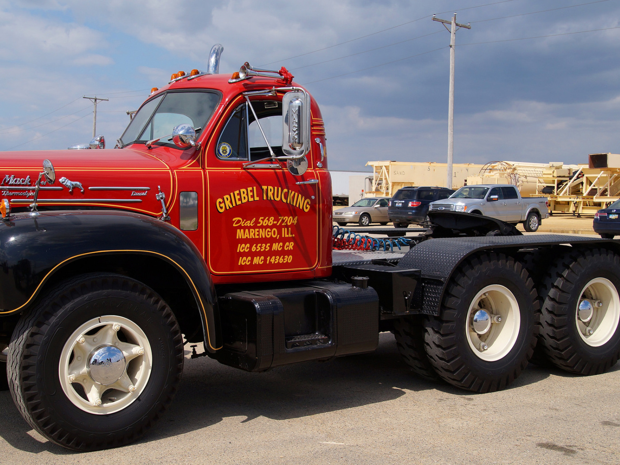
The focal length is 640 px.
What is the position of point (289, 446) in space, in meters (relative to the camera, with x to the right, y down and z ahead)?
(-0.13, 1.31, 3.93)

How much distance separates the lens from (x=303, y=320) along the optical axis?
15.3ft

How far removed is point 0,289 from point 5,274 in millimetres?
94

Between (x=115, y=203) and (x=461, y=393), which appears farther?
(x=461, y=393)

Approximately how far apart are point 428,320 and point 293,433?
5.16ft

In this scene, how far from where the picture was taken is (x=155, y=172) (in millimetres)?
4341

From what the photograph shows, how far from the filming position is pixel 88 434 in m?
3.66

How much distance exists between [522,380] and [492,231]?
5.06 ft

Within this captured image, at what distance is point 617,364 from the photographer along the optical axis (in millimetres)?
6340

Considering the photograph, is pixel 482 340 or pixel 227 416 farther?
pixel 482 340

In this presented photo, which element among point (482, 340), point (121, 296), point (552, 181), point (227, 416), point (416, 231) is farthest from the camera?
point (552, 181)

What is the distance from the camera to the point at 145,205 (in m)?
4.26

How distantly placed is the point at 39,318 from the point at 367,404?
2516 millimetres

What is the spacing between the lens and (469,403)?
4.99 metres

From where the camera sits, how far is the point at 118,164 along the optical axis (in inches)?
169

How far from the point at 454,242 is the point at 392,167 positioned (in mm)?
32454

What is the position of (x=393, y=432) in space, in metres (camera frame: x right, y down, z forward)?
(0.54, 1.30, 4.24)

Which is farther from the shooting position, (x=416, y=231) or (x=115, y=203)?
(x=416, y=231)

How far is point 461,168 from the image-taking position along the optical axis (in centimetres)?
4115

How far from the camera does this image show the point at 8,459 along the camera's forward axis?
358 centimetres

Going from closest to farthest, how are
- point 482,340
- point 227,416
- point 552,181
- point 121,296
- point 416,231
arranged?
1. point 121,296
2. point 227,416
3. point 482,340
4. point 416,231
5. point 552,181

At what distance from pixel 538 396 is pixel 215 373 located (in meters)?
2.71

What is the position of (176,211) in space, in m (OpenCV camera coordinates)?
(-0.92, -0.15, 4.37)
